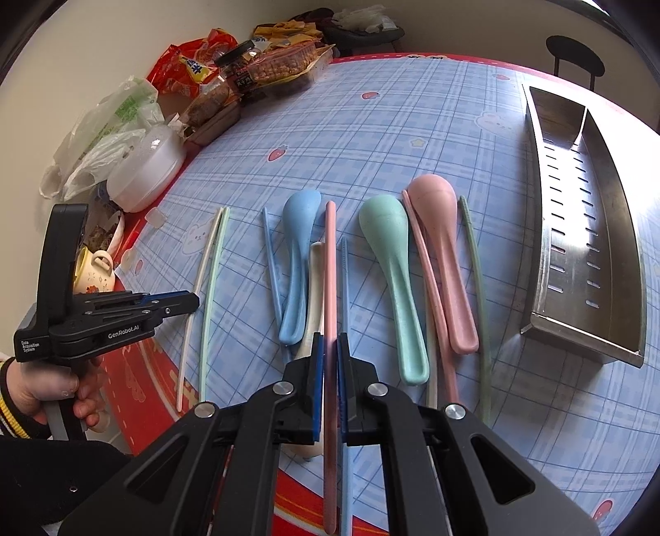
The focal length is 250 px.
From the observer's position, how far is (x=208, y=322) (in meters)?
0.205

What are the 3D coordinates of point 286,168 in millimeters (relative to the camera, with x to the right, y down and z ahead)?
(-48, -121, 271)

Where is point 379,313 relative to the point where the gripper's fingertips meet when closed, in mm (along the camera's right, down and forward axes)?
(33, -11, 33)

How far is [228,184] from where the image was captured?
304 millimetres

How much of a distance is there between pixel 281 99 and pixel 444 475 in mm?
531

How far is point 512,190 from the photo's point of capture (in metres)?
0.161

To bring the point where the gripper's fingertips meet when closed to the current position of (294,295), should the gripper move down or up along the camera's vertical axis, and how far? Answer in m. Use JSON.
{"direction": "up", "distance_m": 0.021}

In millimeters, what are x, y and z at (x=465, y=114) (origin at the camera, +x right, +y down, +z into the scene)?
(158, -184, 217)

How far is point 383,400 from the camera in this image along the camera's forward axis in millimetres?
72

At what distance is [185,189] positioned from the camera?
35.9 cm

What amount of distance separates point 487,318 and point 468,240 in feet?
0.187

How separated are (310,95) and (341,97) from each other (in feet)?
0.238

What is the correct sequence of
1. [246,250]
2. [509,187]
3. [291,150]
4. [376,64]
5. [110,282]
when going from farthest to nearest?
[376,64], [110,282], [291,150], [246,250], [509,187]

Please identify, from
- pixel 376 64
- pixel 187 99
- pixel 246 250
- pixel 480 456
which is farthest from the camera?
pixel 187 99

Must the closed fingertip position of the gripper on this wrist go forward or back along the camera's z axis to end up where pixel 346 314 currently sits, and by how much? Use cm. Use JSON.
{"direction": "forward", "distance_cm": 3.6}

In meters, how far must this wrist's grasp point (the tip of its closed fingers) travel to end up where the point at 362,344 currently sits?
0.036

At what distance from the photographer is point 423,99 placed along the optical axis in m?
0.251

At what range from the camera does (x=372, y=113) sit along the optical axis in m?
0.267

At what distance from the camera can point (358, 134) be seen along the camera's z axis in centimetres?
25.5

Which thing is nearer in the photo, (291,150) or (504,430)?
(504,430)

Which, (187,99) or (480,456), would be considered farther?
(187,99)

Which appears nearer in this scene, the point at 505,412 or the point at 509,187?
the point at 505,412

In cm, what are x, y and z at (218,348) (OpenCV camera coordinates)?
(-9.4, 6.4, 19.7)

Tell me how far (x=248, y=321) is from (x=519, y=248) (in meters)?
0.217

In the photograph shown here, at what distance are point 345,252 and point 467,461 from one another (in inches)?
6.32

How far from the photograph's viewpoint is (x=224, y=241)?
0.828 feet

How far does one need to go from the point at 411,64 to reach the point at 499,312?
1.425 ft
